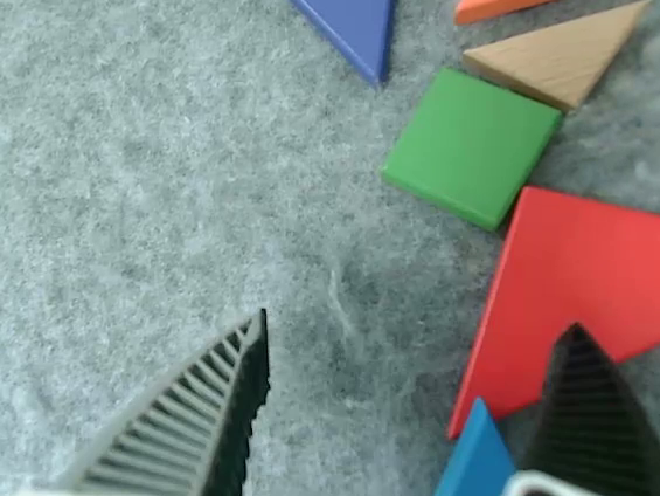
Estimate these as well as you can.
How far away does the spot at pixel (334,69) sit from the point where this was shot? Roughly is fine. ~167 mm.
whats closer to the camera the spot at pixel (292,116) or the spot at pixel (542,43) The spot at pixel (542,43).
what is distance of the spot at pixel (30,309) to the camera
Roughly is fine. ~175 mm.
Can you measure the spot at pixel (327,66) to the spot at pixel (542,43)? Roughly is fine. ~62 mm.
For this image, determine the depth of the spot at pixel (327,66). Roughly is fine. ~168 mm.
Estimate the camera's range to the spot at pixel (289,231). Roughly is fine. ~160 mm.
